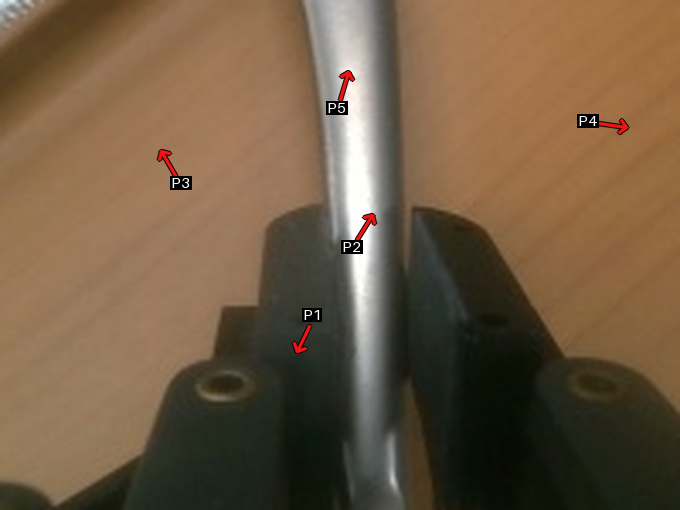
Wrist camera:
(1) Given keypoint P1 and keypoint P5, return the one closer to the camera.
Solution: Keypoint P1.
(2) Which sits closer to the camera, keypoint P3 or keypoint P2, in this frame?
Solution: Keypoint P2.
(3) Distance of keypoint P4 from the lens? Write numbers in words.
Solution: Thirteen centimetres.
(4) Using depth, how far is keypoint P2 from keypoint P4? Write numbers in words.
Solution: Six centimetres.
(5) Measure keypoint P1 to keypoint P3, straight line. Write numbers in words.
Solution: Seven centimetres.
